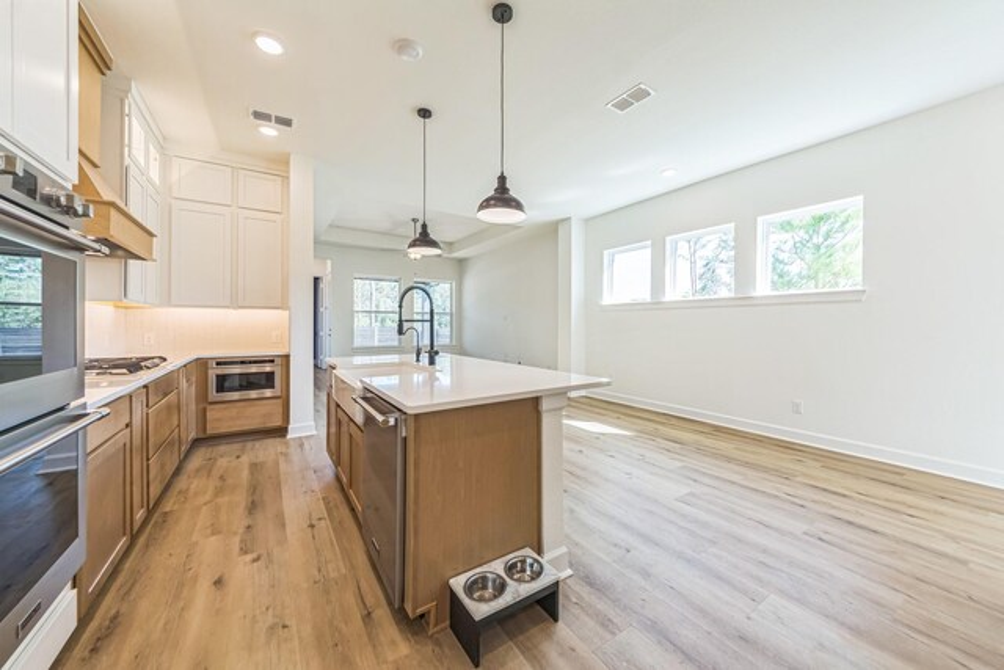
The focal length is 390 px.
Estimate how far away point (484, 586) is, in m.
1.518
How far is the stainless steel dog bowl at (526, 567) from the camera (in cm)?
161.4
